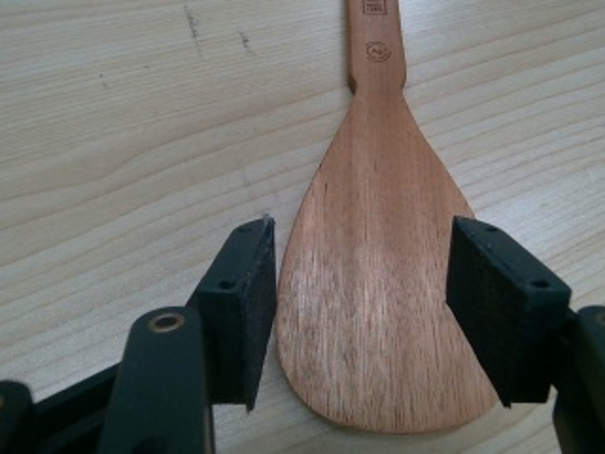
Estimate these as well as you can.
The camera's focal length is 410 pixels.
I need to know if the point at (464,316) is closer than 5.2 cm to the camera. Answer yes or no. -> No
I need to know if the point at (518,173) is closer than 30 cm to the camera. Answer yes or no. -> Yes
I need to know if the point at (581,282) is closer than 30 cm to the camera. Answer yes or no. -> Yes
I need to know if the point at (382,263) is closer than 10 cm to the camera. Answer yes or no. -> No
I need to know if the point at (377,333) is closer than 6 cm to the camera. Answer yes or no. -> No
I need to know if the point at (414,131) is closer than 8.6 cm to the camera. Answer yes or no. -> No
